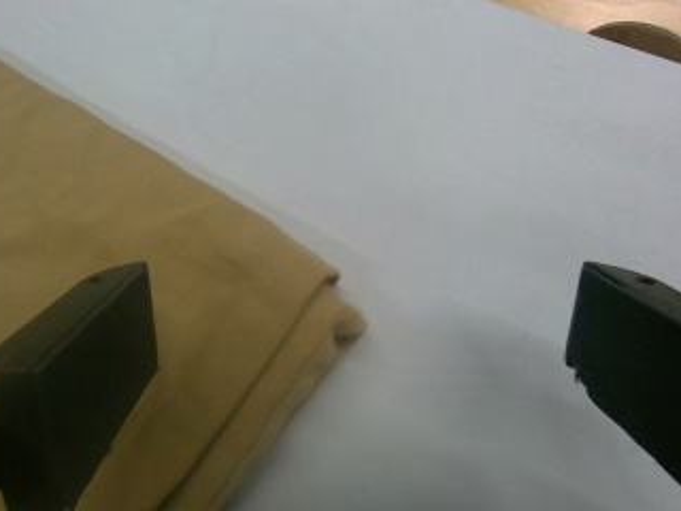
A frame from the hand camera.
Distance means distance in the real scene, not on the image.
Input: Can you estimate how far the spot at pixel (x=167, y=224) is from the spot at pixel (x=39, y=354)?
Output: about 6.7 centimetres
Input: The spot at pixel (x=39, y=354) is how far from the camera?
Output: about 5.8 centimetres
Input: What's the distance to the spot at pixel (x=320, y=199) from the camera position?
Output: about 13.8 centimetres
